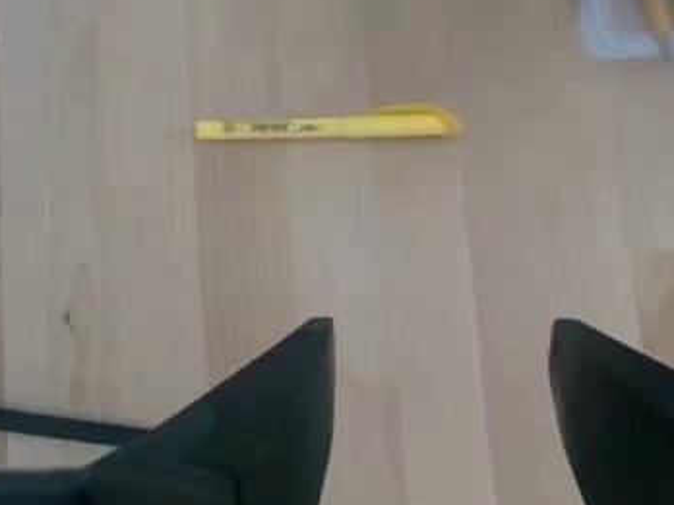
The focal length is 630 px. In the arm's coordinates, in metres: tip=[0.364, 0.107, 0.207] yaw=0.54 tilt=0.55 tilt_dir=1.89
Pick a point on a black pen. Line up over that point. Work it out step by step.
Black pen: at (33, 418)
Spot straight below the gripper: (340, 362)
Offset right in the picture ≈ -0.143 m
Offset up in the picture ≈ -0.027 m
Picture right, in the arm's axes = (cos(yaw), sin(yaw)) = (cos(0.54), sin(0.54)) = (0.858, 0.514)
Picture up, in the arm's axes = (-sin(yaw), cos(yaw)) = (-0.514, 0.858)
Move = offset right × picture right + offset up × picture up = -0.143 × (0.858, 0.514) + (-0.027) × (-0.514, 0.858) = (-0.109, -0.097) m
Target = tip + move = (0.364, 0.107) + (-0.109, -0.097) = (0.255, 0.010) m
Distance to move = √((-0.109)² + (-0.097)²) = 0.146 m
Lined up before the move (within 0.02 m)? 0.146 ≥ 0.02, so no
